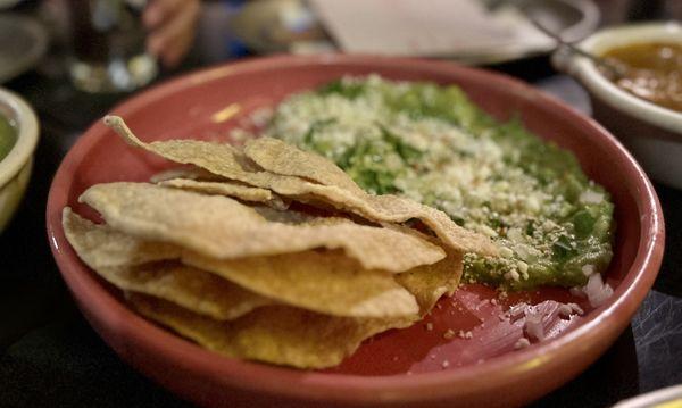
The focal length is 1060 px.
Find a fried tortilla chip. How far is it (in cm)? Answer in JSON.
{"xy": [302, 188], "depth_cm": 32.3}
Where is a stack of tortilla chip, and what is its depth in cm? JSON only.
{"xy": [267, 249], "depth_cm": 28.4}
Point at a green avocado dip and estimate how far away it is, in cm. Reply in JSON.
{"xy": [459, 174], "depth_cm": 38.6}
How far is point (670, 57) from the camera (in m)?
0.455
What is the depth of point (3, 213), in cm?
35.7
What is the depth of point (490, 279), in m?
0.341
